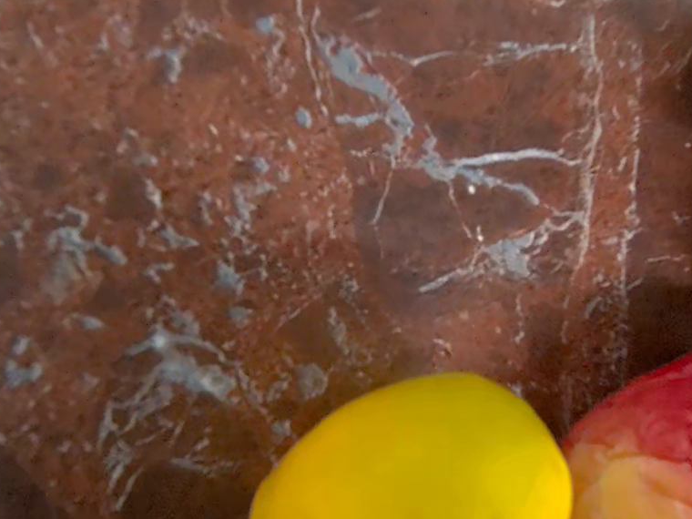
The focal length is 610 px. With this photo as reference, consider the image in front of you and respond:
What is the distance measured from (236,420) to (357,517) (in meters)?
0.04

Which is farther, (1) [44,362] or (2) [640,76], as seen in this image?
(2) [640,76]

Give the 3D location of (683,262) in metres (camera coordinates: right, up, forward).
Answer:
(0.077, -0.001, 0.134)

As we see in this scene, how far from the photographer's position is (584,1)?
122 mm

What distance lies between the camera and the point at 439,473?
0.245 ft

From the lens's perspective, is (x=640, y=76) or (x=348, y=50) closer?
(x=348, y=50)

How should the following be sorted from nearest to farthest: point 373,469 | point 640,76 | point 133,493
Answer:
point 373,469, point 133,493, point 640,76

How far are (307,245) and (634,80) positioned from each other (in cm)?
7.9

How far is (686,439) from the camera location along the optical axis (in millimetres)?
98

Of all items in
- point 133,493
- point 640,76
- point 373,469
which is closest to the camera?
point 373,469

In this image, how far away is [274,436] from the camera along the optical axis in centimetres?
10.6

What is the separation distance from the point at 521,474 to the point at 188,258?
59 mm

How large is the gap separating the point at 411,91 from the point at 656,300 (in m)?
0.07

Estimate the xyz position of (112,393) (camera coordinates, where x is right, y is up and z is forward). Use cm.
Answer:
(-3.5, -1.9, 9.7)

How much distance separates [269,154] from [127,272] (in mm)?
28

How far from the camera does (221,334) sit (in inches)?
4.01

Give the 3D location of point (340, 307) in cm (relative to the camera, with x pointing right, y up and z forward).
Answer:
(-0.1, -0.8, 10.8)

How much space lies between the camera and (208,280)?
101 mm

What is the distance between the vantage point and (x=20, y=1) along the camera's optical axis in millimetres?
91

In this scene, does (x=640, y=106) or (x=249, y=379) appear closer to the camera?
(x=249, y=379)

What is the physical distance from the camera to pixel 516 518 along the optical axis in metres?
0.07

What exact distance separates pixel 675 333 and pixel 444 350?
0.06m

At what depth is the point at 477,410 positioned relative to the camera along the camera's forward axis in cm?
8.1
